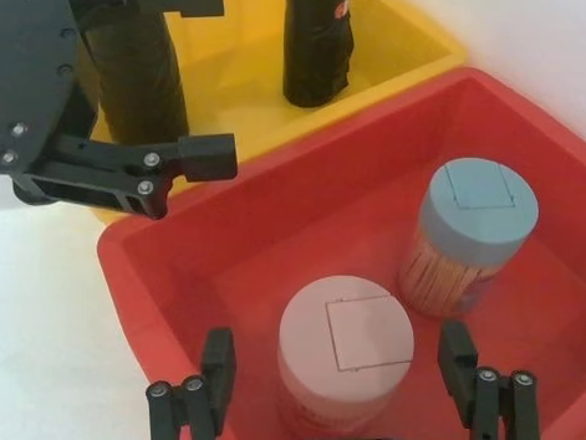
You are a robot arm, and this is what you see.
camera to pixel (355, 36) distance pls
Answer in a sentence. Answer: Seen from the camera, pixel (355, 36) lies at a depth of 35.9 cm.
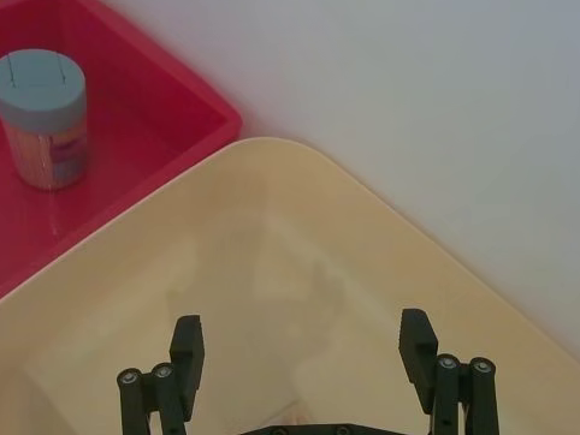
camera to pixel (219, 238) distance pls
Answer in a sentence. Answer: Seen from the camera, pixel (219, 238) lies at a depth of 32.7 cm.
